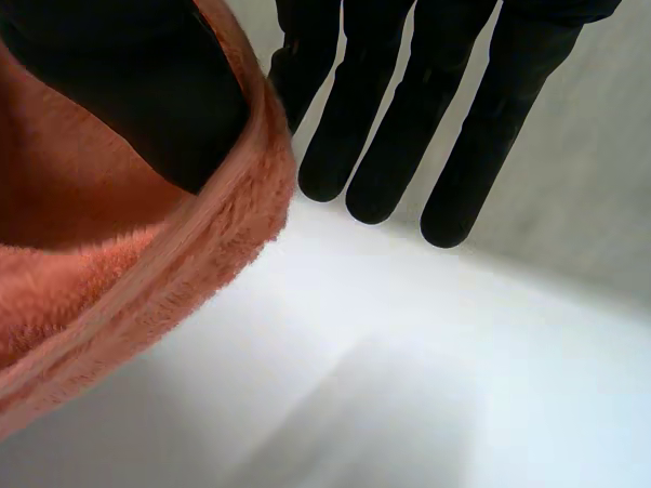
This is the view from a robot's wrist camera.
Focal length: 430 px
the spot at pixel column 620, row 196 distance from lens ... 56.4 centimeters
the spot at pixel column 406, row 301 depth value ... 46.9 centimeters
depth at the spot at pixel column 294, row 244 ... 54.9 centimeters
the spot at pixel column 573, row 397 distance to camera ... 36.6 centimeters
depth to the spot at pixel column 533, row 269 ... 63.2 centimeters
